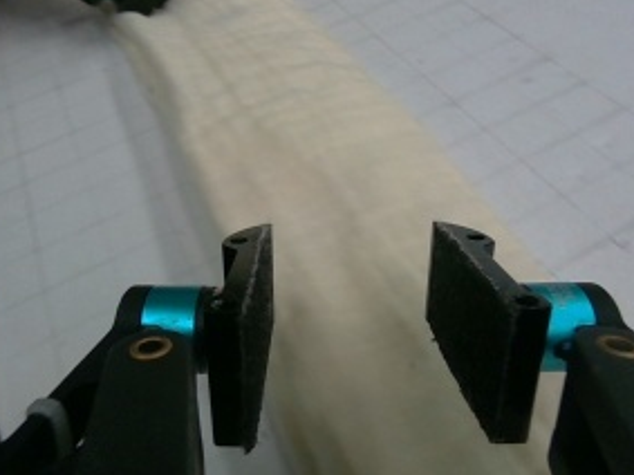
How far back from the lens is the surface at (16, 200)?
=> 189 mm
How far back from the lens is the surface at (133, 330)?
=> 73 mm
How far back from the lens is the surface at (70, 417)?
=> 64 mm
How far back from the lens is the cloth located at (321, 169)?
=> 181 mm
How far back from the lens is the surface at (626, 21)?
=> 214 mm
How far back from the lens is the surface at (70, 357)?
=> 145 mm
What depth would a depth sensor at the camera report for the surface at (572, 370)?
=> 67 mm
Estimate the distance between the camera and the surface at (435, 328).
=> 114 mm
